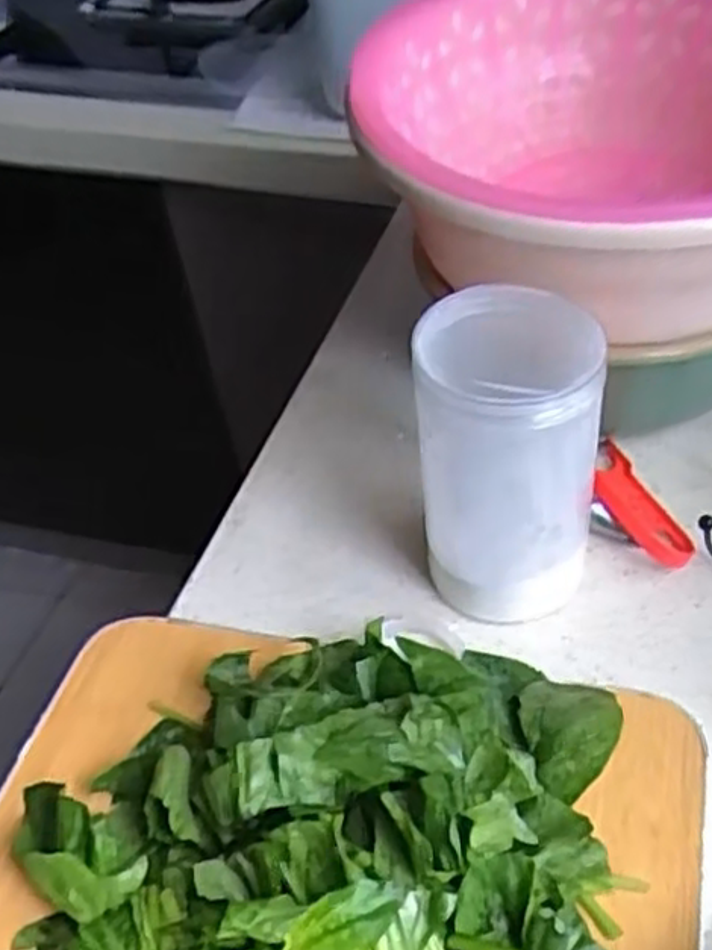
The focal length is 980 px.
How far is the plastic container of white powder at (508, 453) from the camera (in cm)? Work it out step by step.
Endpoints: (508, 285), (508, 624)
Real span ≈ 16.4 cm
Span in pixels = 624 - 285 = 339 px
Distance from the camera = focal length · real span / span in pixels = 980 · 16.4 / 339 = 47.4 cm
